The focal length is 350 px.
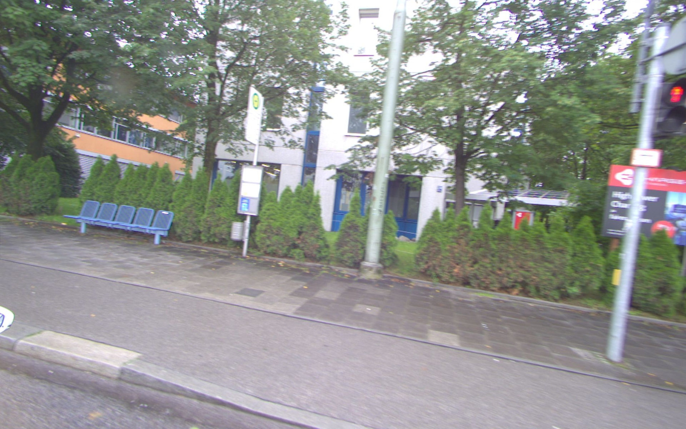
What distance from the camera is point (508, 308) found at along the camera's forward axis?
5977 mm

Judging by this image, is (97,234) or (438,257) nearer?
(438,257)

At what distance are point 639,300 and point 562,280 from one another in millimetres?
1318

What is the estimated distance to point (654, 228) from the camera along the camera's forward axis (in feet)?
23.0

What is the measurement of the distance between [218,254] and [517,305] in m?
6.16

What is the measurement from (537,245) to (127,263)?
7470 millimetres

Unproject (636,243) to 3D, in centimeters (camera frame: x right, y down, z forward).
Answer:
(339, 22, 408)

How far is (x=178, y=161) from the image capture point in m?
33.9

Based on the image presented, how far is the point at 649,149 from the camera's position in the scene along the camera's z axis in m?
4.03

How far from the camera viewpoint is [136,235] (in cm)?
877

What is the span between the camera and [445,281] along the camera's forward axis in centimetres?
702

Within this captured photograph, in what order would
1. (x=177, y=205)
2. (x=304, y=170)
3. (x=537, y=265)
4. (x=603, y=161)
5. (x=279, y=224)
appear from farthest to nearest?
(x=304, y=170), (x=603, y=161), (x=177, y=205), (x=279, y=224), (x=537, y=265)

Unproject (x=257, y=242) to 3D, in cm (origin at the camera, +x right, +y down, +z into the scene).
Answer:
(-194, 40, 786)

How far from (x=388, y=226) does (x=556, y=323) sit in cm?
334

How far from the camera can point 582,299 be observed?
21.7 feet

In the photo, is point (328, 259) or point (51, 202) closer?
point (328, 259)

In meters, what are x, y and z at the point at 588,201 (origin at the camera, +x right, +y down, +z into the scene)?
(6.65, -0.59, 9.59)

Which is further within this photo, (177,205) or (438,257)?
(177,205)

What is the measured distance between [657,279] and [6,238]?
41.4ft

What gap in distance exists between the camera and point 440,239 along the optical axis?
271 inches

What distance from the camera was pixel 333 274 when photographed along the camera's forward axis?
7.04m

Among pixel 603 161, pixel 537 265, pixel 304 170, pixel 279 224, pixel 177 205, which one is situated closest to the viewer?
pixel 537 265

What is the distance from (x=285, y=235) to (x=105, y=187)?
16.4 feet
